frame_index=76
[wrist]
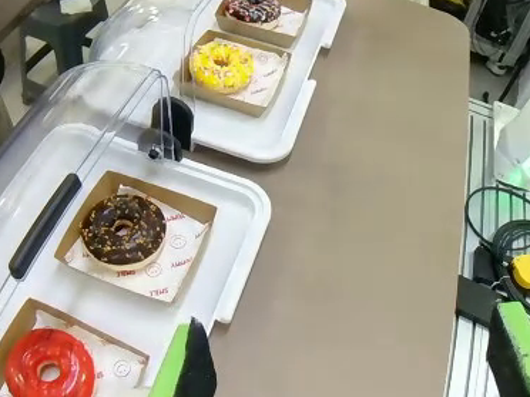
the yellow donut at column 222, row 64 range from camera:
73.7 cm.
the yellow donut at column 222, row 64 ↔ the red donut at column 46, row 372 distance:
48.5 cm.
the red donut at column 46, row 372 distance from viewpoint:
45.4 cm.
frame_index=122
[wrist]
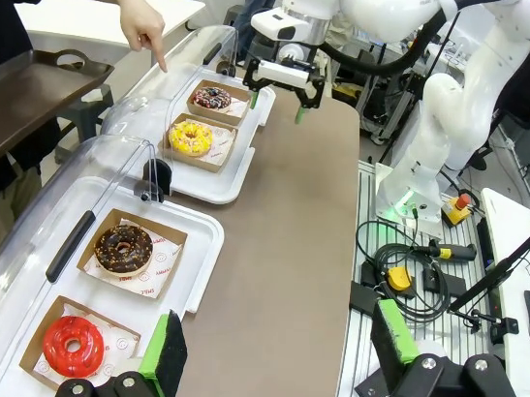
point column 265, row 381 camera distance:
47.5 cm.
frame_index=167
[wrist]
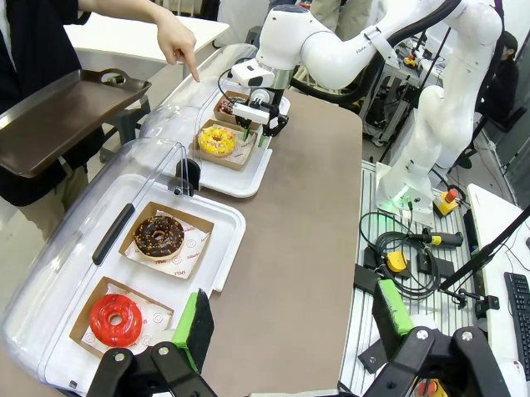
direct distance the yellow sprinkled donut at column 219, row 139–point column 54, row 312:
56.3 cm.
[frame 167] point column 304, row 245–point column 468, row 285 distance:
63.1 cm.
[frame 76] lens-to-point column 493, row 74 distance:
239.0 cm.
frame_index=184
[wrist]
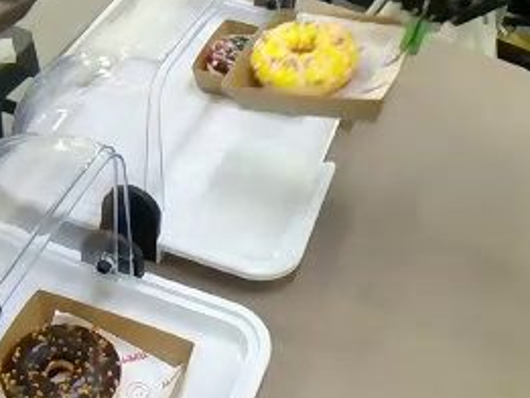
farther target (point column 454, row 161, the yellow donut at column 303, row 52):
Point column 454, row 161.
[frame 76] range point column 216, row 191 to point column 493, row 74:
223.4 cm.
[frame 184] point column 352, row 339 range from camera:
64.0 cm.
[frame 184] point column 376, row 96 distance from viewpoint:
60.8 cm.
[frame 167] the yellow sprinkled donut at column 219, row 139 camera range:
74.2 cm.
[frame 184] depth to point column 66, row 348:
55.6 cm.
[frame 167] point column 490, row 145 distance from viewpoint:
293.0 cm.
